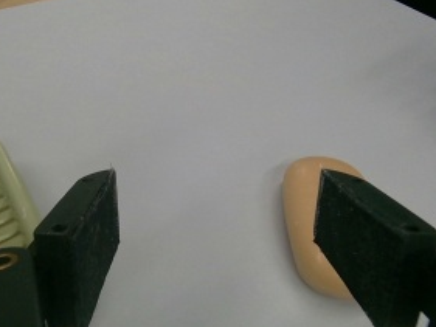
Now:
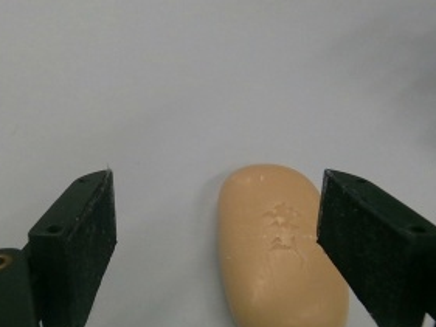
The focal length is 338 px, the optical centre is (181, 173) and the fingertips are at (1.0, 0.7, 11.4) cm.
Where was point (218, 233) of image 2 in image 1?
[284, 206]
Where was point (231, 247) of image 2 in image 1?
[298, 215]
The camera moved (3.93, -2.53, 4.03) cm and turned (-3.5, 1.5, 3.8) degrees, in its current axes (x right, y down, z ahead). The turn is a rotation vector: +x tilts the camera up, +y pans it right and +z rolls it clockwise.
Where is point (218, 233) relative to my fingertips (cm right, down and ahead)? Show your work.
In image 1: (284, 206)
Lens distortion: small
With the camera's turn undone = (284, 206) rotated by (3.5, -1.5, -3.8) degrees = (275, 179)
Parallax in x = 275 - 218 = 57 px
Pixels from centre = 275 - 181 = 94 px
Depth = (focal length * move right - pixels from centre * move ahead) / parallax = (338 * 3.93 - 94 * 4.03) / 57 = (1328.34 - 378.82) / 57 = 949.52 / 57 = 16.7 cm
Right of the camera = (x - centre x) * depth / focal length = (218 - 181) * 16.7 / 338 = 1.8 cm
Down from the camera = (y - centre y) * depth / focal length = (233 - 173) * 16.7 / 338 = 3.0 cm
From the fingertips = (right, down, depth) - fingertips = (1.8, 3.0, 16.7) - (1.0, 0.7, 11.4) = (0.8, 2.3, 5.3) cm
Between the fingers? no
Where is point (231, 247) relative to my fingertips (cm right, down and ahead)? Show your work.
In image 1: (298, 215)
Lens distortion: small
With the camera's turn undone = (298, 215) rotated by (3.5, -1.5, -3.8) degrees = (289, 186)
Parallax in y = 186 - 247 = -61 px
Pixels from centre = 186 - 173 = 13 px
Depth = (focal length * move down - pixels from centre * move ahead) / parallax = (338 * (-2.53) - 13 * 4.03) / (-61) = (-855.14 - 52.39) / (-61) = -907.53 / (-61) = 14.9 cm
Right of the camera = (x - centre x) * depth / focal length = (231 - 181) * 14.9 / 338 = 2.2 cm
Down from the camera = (y - centre y) * depth / focal length = (247 - 173) * 14.9 / 338 = 3.3 cm
From the fingertips = (right, down, depth) - fingertips = (2.2, 3.3, 14.9) - (1.0, 0.7, 11.4) = (1.2, 2.6, 3.5) cm
Between the fingers? no
